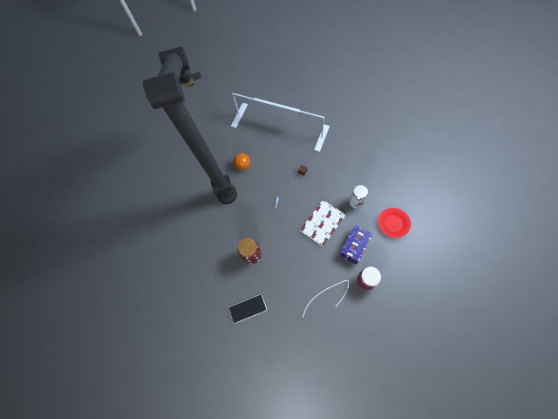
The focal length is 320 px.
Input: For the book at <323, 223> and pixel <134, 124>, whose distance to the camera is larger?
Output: pixel <134, 124>
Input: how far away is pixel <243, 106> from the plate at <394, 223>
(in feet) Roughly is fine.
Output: 3 feet
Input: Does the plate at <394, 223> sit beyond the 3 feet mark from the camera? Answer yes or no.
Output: yes
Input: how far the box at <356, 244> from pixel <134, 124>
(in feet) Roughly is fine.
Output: 4 feet
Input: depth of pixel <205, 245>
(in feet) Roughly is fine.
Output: 5 feet
